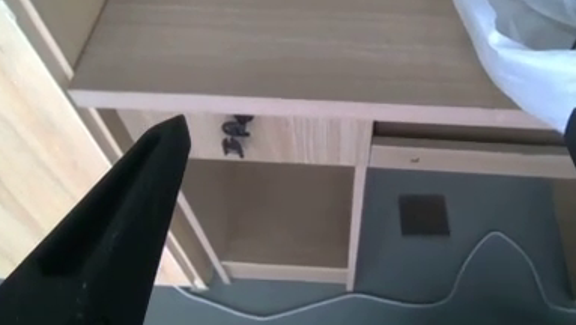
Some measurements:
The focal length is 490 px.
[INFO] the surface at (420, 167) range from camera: 0.619 meters.
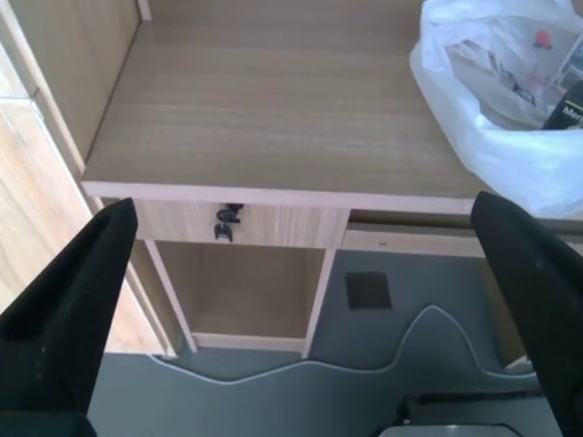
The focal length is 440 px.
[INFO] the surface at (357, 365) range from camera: 1.116 meters.
